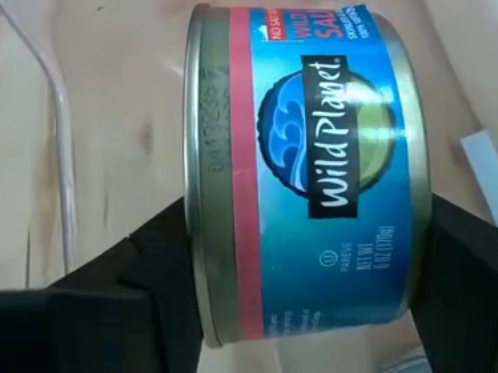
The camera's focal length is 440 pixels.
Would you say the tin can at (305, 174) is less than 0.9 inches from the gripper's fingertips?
No.

